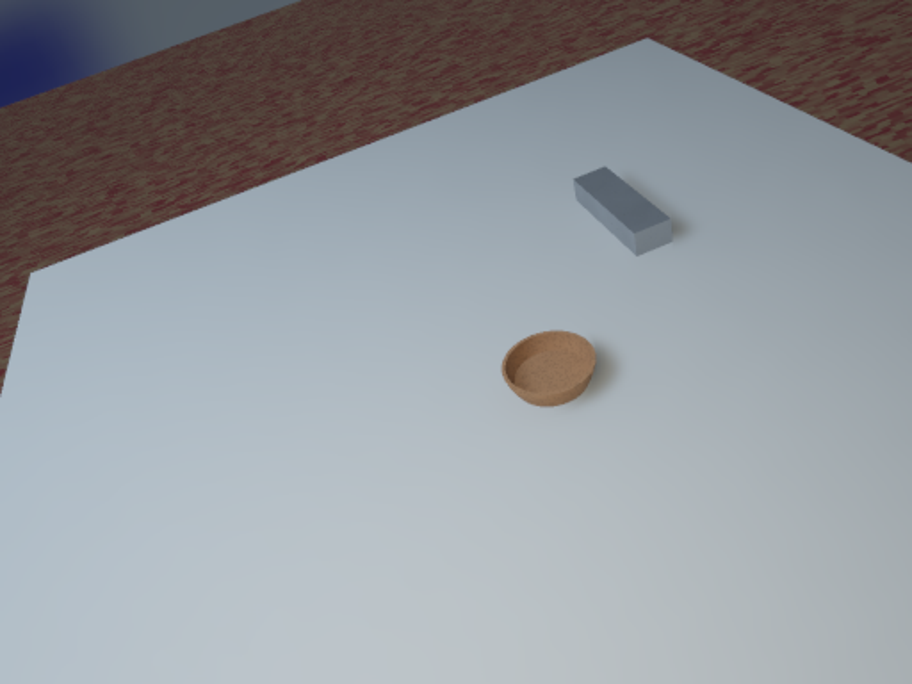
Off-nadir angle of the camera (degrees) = 51°
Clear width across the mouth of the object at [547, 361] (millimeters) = 63 millimeters
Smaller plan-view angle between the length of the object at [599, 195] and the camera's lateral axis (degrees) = 71°
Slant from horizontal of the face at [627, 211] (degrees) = 1°
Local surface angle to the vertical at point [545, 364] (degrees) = 90°
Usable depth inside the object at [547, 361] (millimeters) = 14 millimeters
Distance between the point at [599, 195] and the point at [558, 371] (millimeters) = 213 millimeters
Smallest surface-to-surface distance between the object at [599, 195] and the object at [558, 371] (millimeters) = 123 millimeters
